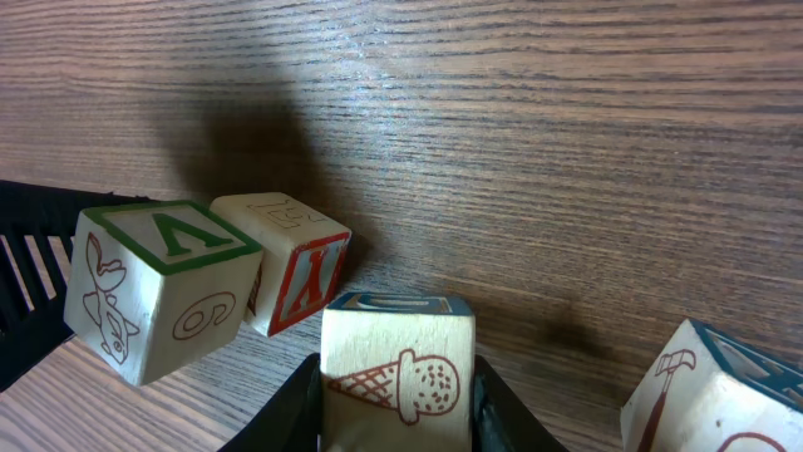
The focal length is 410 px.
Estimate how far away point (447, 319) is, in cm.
7.9
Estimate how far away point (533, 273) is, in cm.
10.8
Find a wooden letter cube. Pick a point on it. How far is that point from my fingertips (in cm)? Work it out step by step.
Where the fingertips would meet: at (396, 374), depth: about 9.5 cm
Wooden letter cube: at (166, 263), depth: about 8.4 cm
Ahead = object depth - fingertip depth = 8.4 - 9.5 = -1.1 cm
Right of the fingertips: about -4.8 cm
Down from the fingertips: about -2.7 cm
Straight-line distance = sqrt(ahead^2 + right^2 + down^2) = sqrt((-1.1)^2 + (-4.8)^2 + (-2.7)^2) = 5.6 cm
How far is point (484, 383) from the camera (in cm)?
7.6
